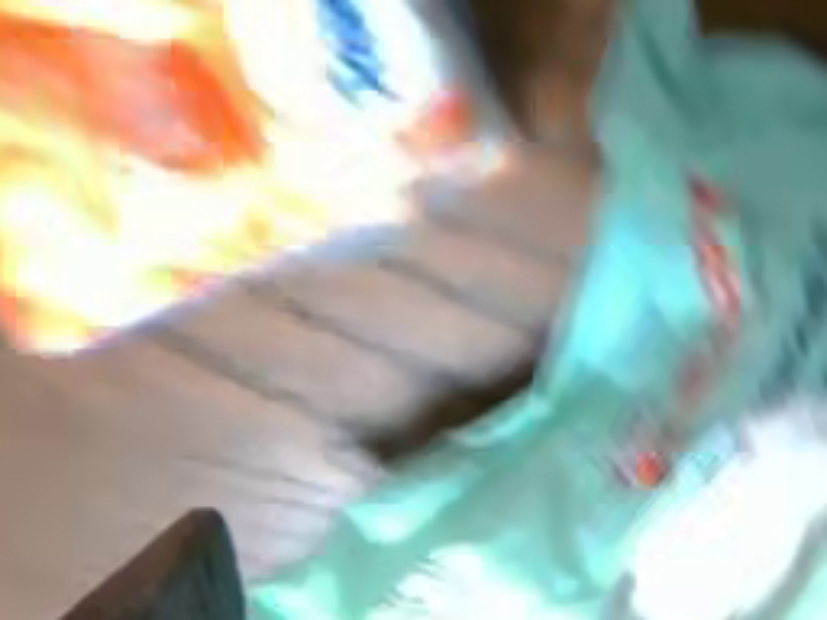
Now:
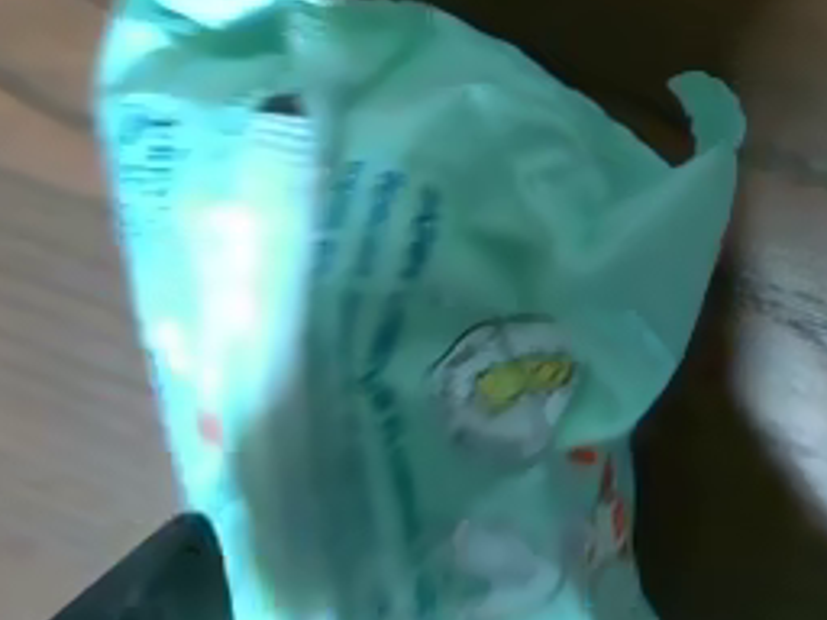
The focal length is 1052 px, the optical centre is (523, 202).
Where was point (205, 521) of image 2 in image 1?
on the gripper
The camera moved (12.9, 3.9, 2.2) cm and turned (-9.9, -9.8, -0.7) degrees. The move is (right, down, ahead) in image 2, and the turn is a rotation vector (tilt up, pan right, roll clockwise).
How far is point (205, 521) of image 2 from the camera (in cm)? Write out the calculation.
Match in image 1: it moves with the camera, so can't triangulate
Depth by eye: about 8.8 cm
